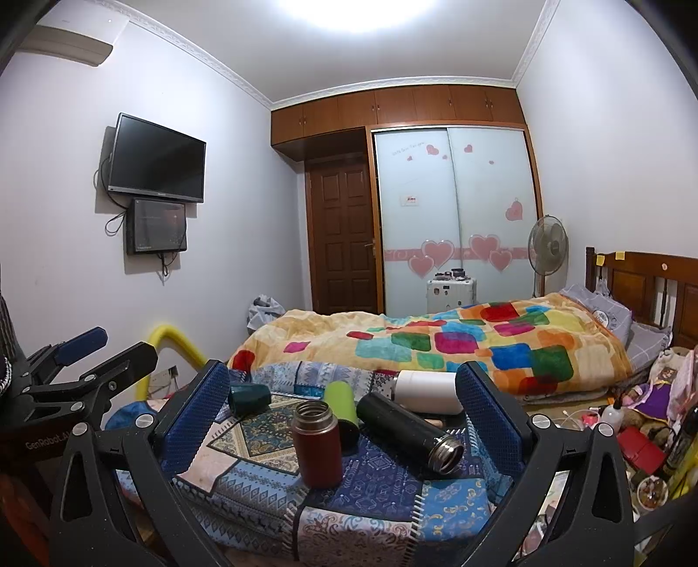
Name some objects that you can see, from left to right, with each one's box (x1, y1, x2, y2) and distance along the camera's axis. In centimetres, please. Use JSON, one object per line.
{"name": "black wall-mounted television", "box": [108, 113, 206, 202], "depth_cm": 104.6}
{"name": "colorful blanket", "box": [229, 293, 632, 395], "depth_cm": 73.5}
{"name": "red thermos bottle", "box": [291, 400, 342, 489], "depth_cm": 28.6}
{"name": "black thermos bottle", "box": [356, 392, 464, 474], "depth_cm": 29.2}
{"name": "white bottle", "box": [393, 370, 463, 415], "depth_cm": 45.5}
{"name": "white suitcase", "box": [427, 278, 477, 314], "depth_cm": 187.8}
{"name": "electric fan", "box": [528, 215, 568, 278], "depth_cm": 144.7}

